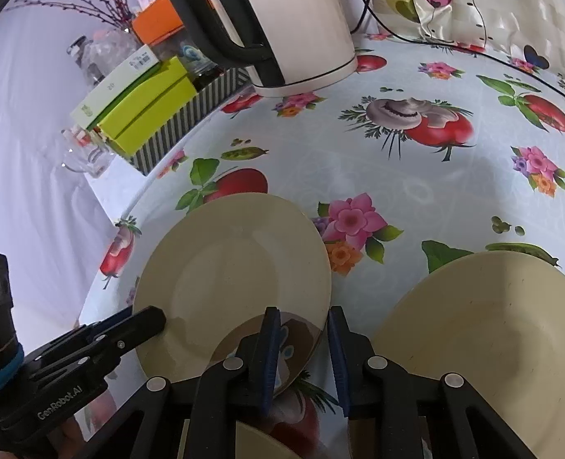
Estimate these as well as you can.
Q: How far does point column 306, row 277 lie from the point of view of this shot, in cm? Round it. Leave out the unit.
A: 13
Q: i need the depth for point column 421, row 156
In cm, please. Round it. Leave out the unit.
A: 16
Q: what depth is point column 456, row 240 at
In cm, please. Round it. Leave out the unit.
A: 12
Q: From the camera, how far is point column 333, row 388, in cm? Round it. Leave out the unit.
A: 11
Q: What depth would a depth sensor at the camera report for point column 145, row 194, in cm? Round it. Leave out the unit.
A: 27
Q: How far would I have to move to get from point column 145, row 194 to point column 421, row 156 in a straight line, in cm? Round it. Leave out the unit.
A: 29
Q: How far into the scene is point column 316, row 453, counting from the camera, in cm? Round it. Leave out the unit.
A: 9
Q: Report the depth value at point column 409, row 288. In cm, please. Round it. Leave out the unit.
A: 12
